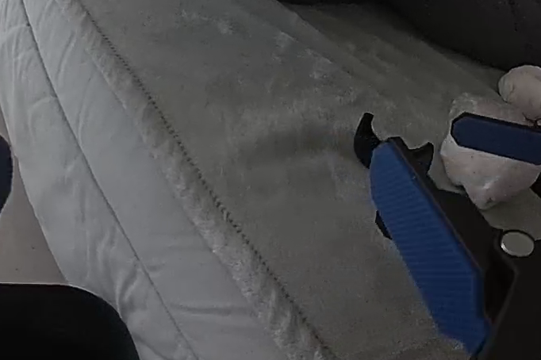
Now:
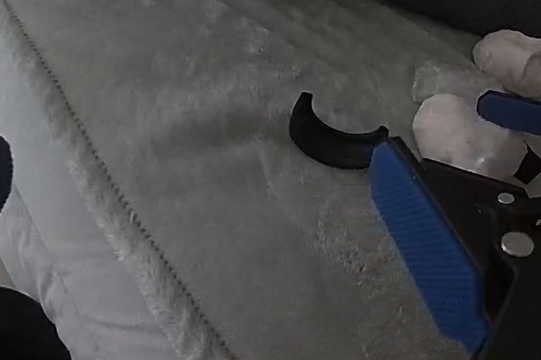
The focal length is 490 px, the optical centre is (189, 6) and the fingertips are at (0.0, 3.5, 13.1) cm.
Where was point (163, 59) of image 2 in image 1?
[243, 81]
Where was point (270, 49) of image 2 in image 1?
[332, 76]
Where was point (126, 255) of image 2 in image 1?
[220, 247]
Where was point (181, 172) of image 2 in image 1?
[266, 178]
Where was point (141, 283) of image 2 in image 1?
[235, 270]
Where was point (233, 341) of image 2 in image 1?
[313, 317]
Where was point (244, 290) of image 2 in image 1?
[321, 275]
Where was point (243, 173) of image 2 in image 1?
[317, 179]
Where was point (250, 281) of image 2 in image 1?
[326, 267]
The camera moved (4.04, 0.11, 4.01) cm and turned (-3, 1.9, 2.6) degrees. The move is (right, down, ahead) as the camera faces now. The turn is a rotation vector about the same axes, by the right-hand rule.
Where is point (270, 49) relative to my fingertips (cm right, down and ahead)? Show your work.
Same point in image 1: (332, 76)
Lens distortion: too large to triangulate
Estimated depth ≈ 29.1 cm
Right of the camera = (x - centre x) * depth / focal length = (270 - 189) * 29.1 / 490 = 4.8 cm
Down from the camera = (y - centre y) * depth / focal length = (49 - 6) * 29.1 / 490 = 2.6 cm
From the fingertips = (right, down, depth) - fingertips = (4.8, 2.6, 29.1) - (0.0, 3.5, 13.1) = (4.8, -0.9, 16.0) cm
Between the fingers? no
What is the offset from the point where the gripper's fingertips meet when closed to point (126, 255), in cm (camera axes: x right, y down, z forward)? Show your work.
Same point in image 1: (220, 247)
Lens distortion: too large to triangulate
Estimated depth ≈ 18.8 cm
Right of the camera ≈ -2.7 cm
Down from the camera ≈ 10.6 cm
From the fingertips = (right, down, depth) - fingertips = (-2.7, 10.6, 18.8) - (0.0, 3.5, 13.1) = (-2.7, 7.1, 5.7) cm
Between the fingers? no
